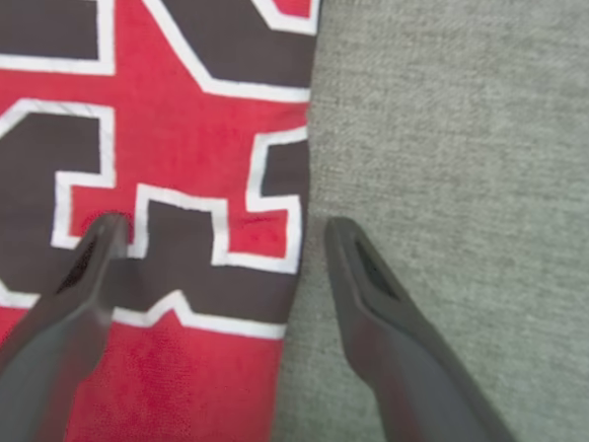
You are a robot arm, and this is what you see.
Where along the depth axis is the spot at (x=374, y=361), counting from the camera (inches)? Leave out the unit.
3.2
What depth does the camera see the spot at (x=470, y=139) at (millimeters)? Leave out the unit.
100
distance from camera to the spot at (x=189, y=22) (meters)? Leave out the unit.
0.083
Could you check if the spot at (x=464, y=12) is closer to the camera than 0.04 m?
No
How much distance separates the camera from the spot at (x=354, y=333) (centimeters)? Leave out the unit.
8.6
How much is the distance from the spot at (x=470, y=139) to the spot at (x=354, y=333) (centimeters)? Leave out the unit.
4.4
